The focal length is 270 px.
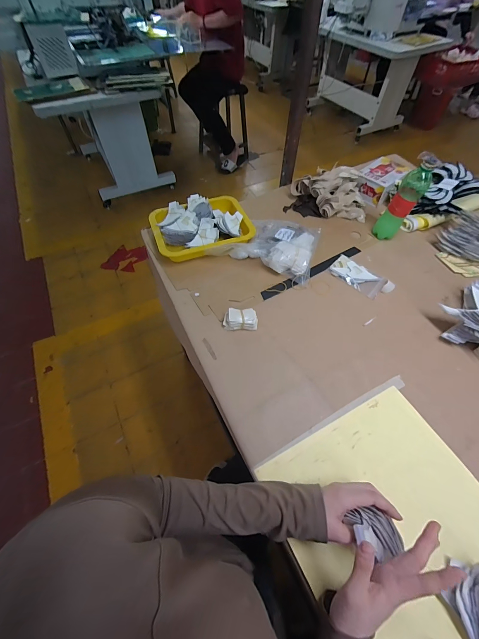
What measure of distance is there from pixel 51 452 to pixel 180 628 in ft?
3.844

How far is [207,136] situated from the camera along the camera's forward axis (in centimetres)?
205.5

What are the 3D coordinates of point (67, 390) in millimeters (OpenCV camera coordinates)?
(-753, 311, 1170)

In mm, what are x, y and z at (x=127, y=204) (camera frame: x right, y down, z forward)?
(-702, -723, 1675)

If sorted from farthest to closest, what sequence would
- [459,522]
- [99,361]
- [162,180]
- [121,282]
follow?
1. [162,180]
2. [121,282]
3. [99,361]
4. [459,522]

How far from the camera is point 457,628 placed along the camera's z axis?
0.335m

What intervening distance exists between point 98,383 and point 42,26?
152.2cm

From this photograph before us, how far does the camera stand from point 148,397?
1192 mm

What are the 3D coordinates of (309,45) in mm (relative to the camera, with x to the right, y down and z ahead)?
(156, -611, 595)

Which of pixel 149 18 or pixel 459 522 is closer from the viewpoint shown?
pixel 459 522

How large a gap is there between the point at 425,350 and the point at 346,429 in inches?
9.65

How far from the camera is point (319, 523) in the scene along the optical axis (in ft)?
1.156

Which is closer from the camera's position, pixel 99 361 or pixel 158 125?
pixel 99 361

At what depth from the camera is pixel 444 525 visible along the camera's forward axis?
0.398 m

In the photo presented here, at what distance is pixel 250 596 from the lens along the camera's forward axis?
24.2cm

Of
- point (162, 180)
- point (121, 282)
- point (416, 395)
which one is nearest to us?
point (416, 395)

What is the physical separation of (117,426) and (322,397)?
0.945 meters

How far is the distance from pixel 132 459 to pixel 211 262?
86.8 centimetres

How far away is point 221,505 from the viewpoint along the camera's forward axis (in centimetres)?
37.6

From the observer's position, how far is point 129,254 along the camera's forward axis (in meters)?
1.536

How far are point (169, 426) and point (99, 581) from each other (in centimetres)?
105.6

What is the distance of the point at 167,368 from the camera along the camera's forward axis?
125.2cm

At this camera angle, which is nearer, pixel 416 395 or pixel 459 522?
pixel 459 522
